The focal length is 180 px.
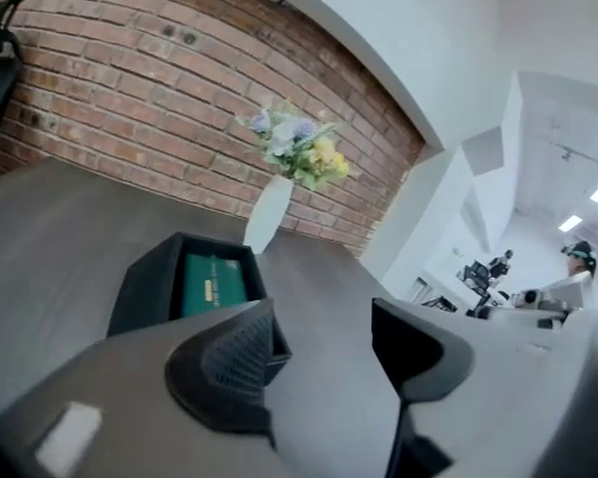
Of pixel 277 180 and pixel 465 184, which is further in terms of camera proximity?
pixel 465 184

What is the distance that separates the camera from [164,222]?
0.39 meters

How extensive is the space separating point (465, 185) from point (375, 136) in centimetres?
68.8

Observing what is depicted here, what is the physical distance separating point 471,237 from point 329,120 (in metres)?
2.60

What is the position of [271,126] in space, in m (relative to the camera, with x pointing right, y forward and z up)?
(-0.059, 0.305, 0.215)

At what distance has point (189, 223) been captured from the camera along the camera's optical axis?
442mm

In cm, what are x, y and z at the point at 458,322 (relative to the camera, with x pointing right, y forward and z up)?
(6.1, 5.2, -3.5)

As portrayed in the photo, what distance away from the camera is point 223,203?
0.56m

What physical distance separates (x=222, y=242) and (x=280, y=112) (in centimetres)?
29.3

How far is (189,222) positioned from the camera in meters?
0.45

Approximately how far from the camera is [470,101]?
1.595 feet

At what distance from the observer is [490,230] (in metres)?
1.73

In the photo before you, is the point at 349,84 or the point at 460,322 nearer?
the point at 460,322

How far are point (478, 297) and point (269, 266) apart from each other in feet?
6.43

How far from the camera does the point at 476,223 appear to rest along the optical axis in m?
1.53

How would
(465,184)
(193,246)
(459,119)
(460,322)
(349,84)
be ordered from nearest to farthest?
(460,322) < (193,246) < (349,84) < (459,119) < (465,184)

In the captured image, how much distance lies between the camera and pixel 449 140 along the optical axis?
1.926ft

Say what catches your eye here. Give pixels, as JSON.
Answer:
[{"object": "brick wall", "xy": [119, 71]}]
